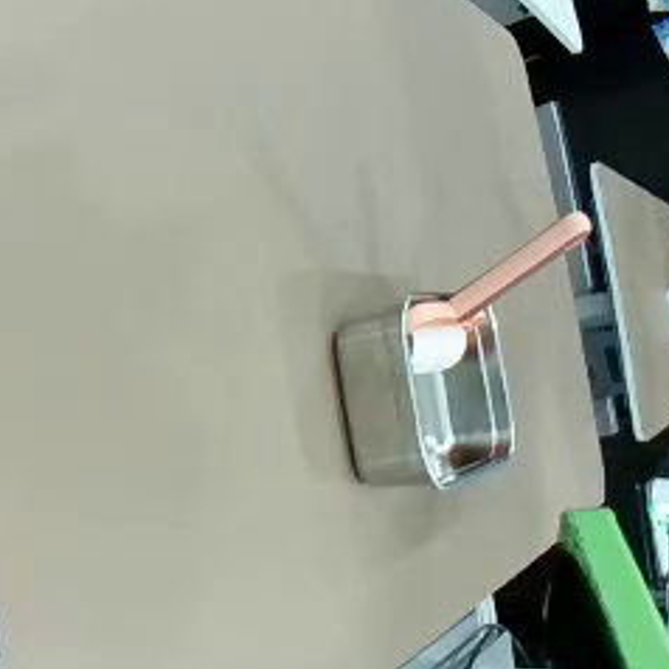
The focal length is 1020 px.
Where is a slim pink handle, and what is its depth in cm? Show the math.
Location: (569, 234)
Endpoints: (453, 311), (588, 219)
Span in pixels = √((588 - 453)² + (311 - 219)²) = 163 px
Physical span ≈ 11.0 cm
Depth = focal length · physical span / span in pixels = 1020 · 11.0 / 163 = 68.8 cm
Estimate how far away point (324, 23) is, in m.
0.749
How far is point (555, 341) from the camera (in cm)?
110.8
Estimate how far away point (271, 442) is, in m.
0.571
